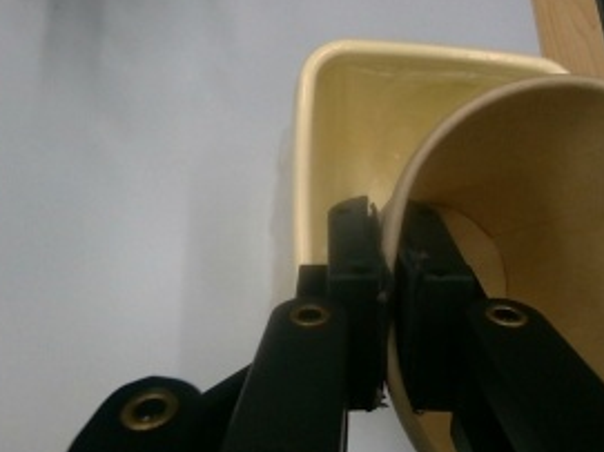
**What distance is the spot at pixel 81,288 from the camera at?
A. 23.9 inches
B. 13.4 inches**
B

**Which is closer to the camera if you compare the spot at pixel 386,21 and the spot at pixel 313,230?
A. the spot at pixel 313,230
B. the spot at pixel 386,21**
A

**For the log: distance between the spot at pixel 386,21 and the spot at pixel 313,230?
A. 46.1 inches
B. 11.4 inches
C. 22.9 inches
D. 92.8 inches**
B

